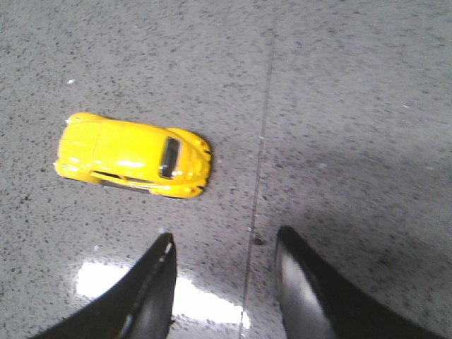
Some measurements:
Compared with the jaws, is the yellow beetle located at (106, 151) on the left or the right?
Left
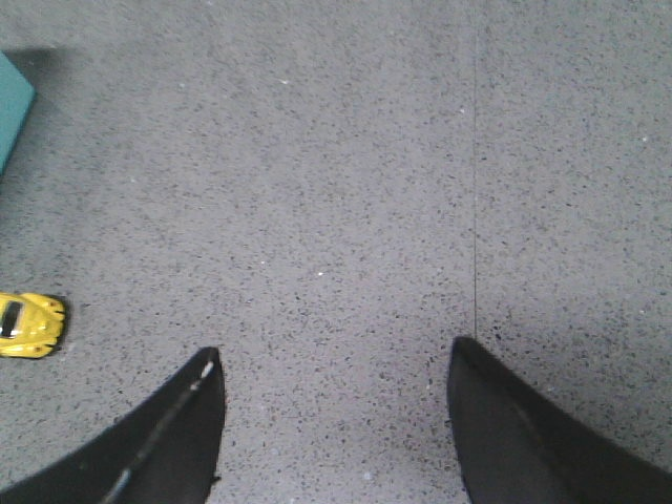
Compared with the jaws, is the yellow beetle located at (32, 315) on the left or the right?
Left
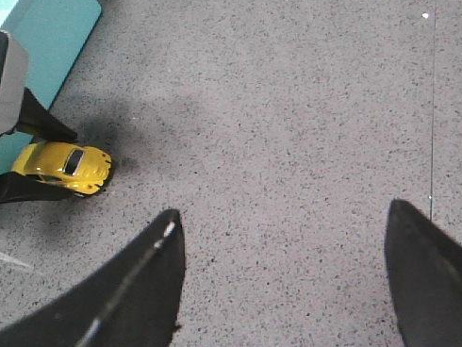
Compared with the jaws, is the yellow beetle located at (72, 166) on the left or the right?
Left
